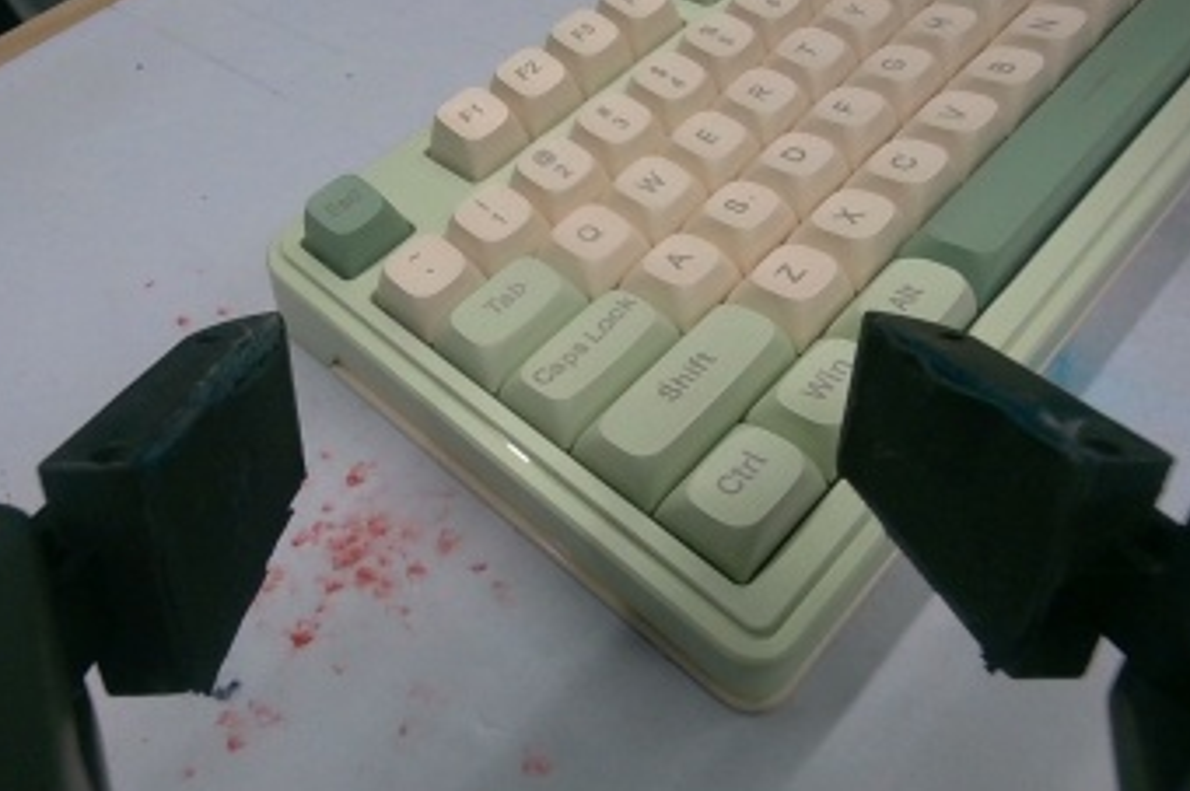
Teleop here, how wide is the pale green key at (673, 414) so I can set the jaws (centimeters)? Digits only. 1.6
